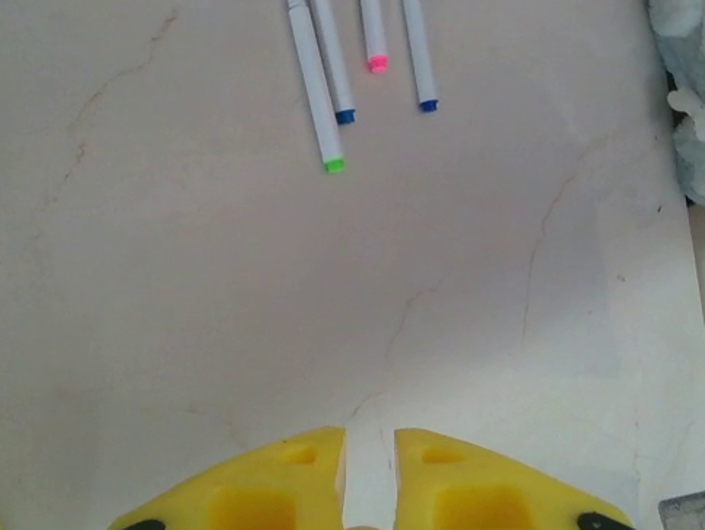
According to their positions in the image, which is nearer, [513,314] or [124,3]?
[124,3]

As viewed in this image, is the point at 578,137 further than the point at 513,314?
Yes

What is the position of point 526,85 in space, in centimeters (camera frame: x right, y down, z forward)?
(11.5, -11.8, 37.1)

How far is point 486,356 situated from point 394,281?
8.4 centimetres

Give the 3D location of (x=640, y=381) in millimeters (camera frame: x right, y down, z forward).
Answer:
(230, 93, 457)

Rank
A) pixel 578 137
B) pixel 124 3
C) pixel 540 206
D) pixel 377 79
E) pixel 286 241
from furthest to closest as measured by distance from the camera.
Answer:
1. pixel 578 137
2. pixel 540 206
3. pixel 377 79
4. pixel 286 241
5. pixel 124 3

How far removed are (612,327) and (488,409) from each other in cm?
16.3

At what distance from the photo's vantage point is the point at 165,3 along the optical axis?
0.211 m

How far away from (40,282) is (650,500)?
0.472 metres

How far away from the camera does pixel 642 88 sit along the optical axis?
49.9 cm

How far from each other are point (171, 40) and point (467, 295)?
0.197m

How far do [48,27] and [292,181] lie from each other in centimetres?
10.4

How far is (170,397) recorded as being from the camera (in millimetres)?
205

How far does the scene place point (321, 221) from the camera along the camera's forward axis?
25.4 cm

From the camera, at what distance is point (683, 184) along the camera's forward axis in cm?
53.8

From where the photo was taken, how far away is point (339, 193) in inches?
10.29

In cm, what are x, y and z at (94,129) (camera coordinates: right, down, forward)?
(-8.7, -4.6, 19.2)

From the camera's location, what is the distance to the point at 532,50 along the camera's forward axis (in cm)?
37.8

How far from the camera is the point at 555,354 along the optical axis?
375 millimetres

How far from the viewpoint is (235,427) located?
22.1 cm

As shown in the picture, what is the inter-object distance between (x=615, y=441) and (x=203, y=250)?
0.351m

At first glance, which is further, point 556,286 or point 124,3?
point 556,286

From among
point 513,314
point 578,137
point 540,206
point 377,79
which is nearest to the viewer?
point 377,79
